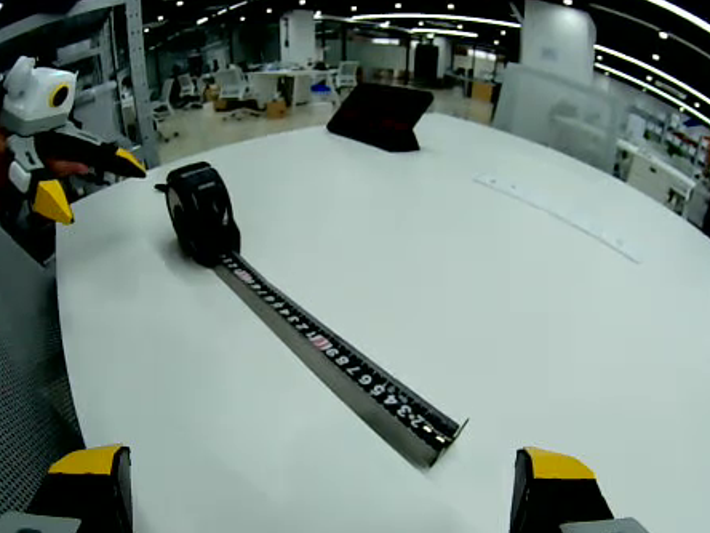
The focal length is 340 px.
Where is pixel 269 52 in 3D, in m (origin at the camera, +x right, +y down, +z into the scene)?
(-1.449, -3.930, 5.130)

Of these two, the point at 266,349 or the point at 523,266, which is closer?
the point at 266,349

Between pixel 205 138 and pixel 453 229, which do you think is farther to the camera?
pixel 205 138

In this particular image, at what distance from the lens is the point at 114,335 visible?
0.211 meters

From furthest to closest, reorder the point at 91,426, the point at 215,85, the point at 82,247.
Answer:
the point at 215,85 > the point at 82,247 > the point at 91,426

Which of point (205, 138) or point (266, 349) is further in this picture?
point (205, 138)

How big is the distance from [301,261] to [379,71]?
6118mm

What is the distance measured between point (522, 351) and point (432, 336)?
2.93 inches

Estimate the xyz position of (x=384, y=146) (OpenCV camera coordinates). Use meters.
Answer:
(0.057, -0.220, 0.595)

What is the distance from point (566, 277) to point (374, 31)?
21.241 feet

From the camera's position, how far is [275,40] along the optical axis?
5059 mm

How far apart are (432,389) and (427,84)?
6218mm

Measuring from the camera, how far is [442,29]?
489.4cm

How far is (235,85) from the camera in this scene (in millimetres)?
4113

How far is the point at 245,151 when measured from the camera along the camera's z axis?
22.12 inches

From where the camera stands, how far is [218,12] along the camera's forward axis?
14.315ft

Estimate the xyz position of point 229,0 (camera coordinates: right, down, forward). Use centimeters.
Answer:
(-200.3, -464.8, 421.4)

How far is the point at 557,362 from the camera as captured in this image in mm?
225

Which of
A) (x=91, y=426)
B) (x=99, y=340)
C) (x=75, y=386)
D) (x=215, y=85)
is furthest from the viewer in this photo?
(x=215, y=85)

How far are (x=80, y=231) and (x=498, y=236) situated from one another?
0.548 m

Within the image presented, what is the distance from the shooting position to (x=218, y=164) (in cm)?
51.2

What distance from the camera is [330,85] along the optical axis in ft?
14.404

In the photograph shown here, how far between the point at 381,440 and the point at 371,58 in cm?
632.8
